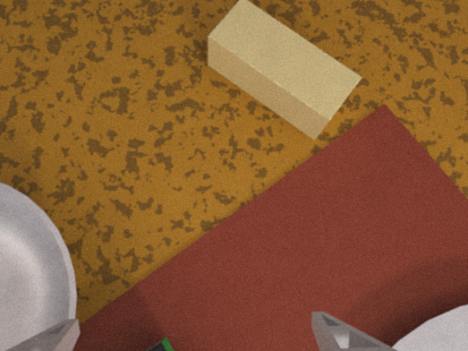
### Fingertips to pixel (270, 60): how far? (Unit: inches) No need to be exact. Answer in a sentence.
Measured at the fingertips, my distance to pixel (270, 60) is 6 in.

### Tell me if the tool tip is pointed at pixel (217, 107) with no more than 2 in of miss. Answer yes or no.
no

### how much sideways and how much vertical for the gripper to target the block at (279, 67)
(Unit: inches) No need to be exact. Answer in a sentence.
To point right at the block at (279, 67), I need to shift 2 in to the right and 3 in up.

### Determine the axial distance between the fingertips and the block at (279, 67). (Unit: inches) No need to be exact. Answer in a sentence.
The approach-axis offset between the TCP and the block at (279, 67) is 5 in.

